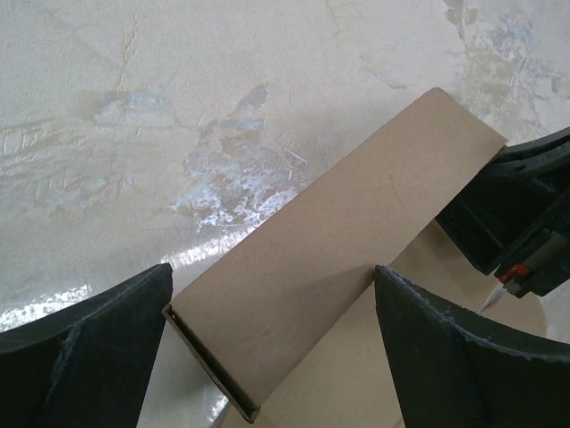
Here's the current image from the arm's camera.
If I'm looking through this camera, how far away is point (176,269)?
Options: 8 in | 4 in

8 in

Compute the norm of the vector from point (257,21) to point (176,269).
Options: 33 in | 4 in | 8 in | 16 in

8 in

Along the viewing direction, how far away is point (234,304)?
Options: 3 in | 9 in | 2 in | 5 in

5 in

